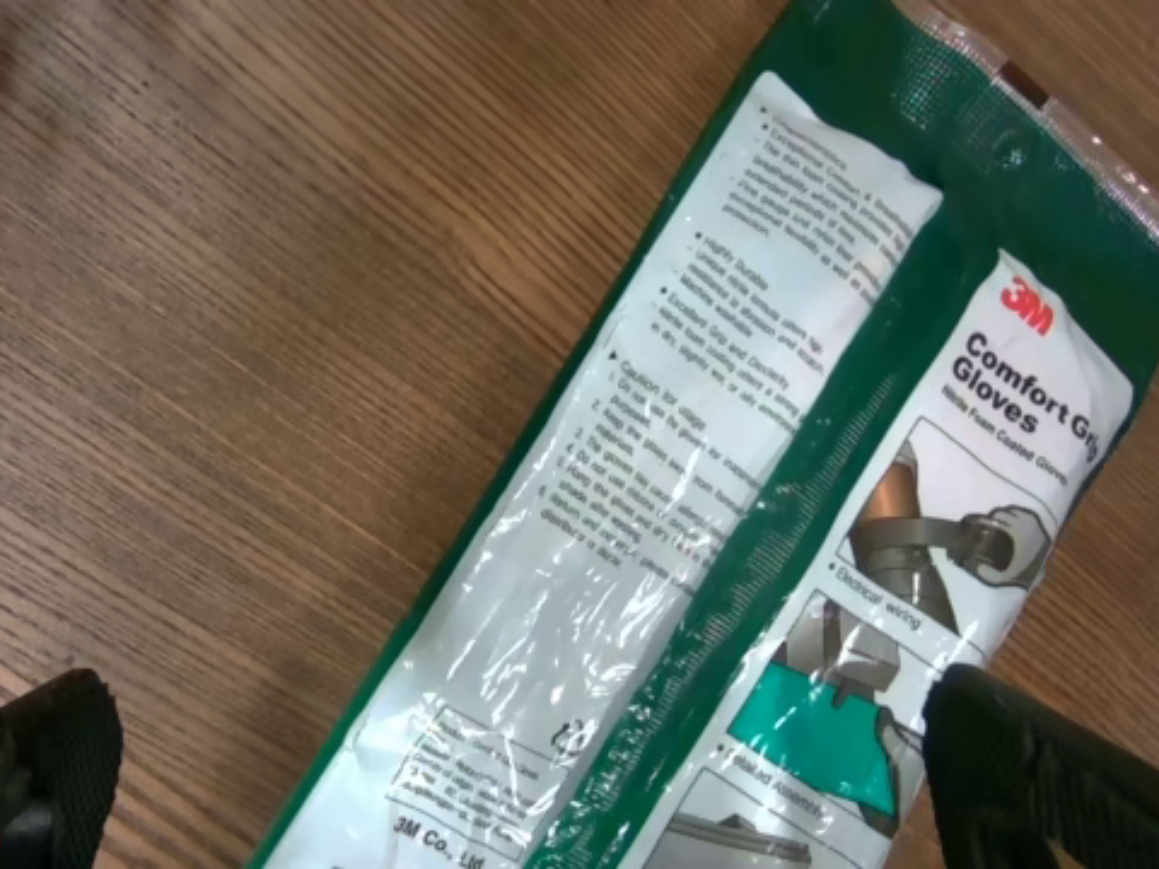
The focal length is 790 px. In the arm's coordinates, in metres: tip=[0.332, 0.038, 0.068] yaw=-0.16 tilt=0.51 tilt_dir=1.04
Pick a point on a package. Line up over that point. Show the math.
Package: at (839, 411)
Spot straight below the gripper: (458, 611)
Error right in the image ≈ 0.088 m
Error up in the image ≈ 0.041 m
Image right, in the arm's axes = (cos(yaw), sin(yaw)) = (cos(-0.16), sin(-0.16)) = (0.987, -0.159)
Image up, in the arm's axes = (-sin(yaw), cos(yaw)) = (0.159, 0.987)
Move = error right × image right + error up × image up = 0.088 × (0.987, -0.159) + 0.041 × (0.159, 0.987) = (0.093, 0.026) m
Target = tip + move = (0.332, 0.038) + (0.093, 0.026) = (0.425, 0.064) m
Distance to move = √(0.093² + 0.026²) = 0.097 m
Lined up already (within 0.02 m)? 0.097 ≥ 0.02, so no
